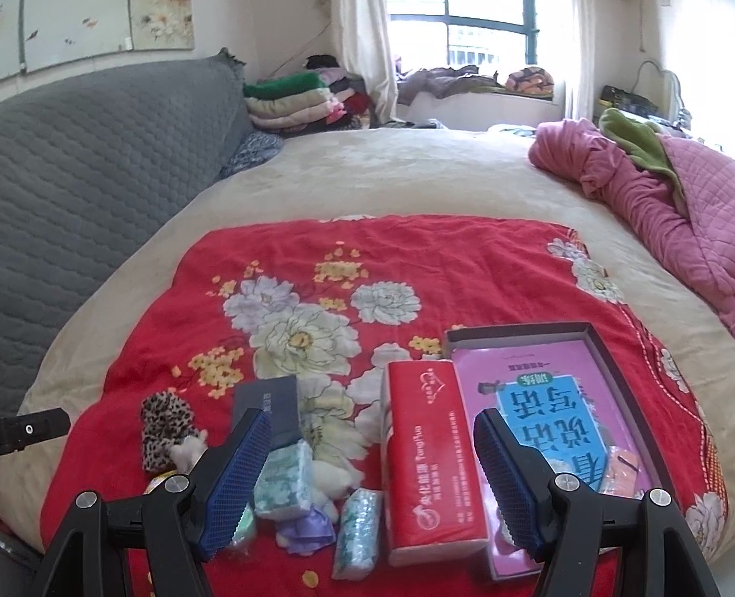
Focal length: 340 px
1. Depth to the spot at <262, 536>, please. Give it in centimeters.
Approx. 25.9 cm
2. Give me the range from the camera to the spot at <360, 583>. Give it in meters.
Approx. 0.222 m
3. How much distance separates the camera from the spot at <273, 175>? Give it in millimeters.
Approx. 1151 mm
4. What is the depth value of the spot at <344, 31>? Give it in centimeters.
Approx. 201.2 cm
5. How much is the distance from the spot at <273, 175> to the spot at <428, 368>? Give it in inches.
Approx. 41.5 in
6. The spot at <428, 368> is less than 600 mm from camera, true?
Yes
